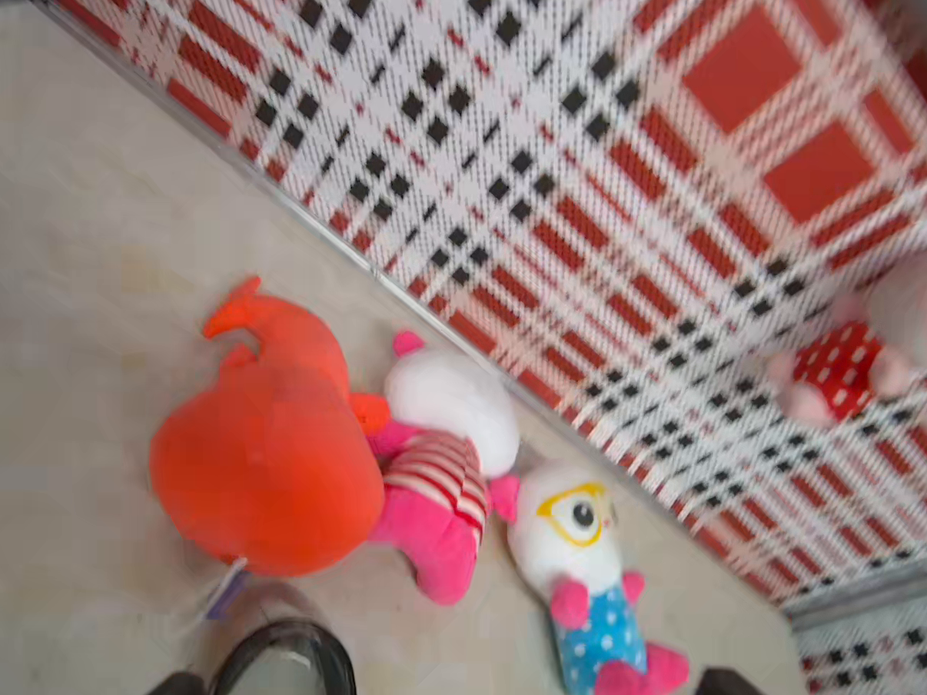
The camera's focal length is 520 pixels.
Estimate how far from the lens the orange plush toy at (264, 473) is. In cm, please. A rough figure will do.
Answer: 25
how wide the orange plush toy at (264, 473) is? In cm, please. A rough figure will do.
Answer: 11
